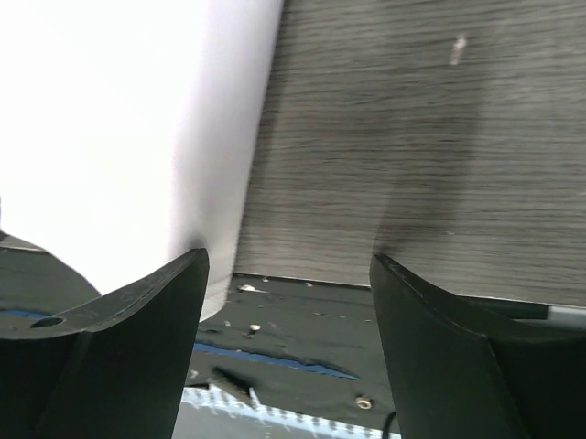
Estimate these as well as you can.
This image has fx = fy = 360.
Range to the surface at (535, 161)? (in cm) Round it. 11 cm
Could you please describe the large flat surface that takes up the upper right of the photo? It is a greyish-brown surface with a wood-grain pattern.
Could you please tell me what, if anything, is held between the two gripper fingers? Nothing is gripped between them
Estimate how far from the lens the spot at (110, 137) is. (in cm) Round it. 15 cm
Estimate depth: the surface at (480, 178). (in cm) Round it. 12 cm
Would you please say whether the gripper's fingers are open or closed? The gripper's fingers are open, with a wide gap between them.
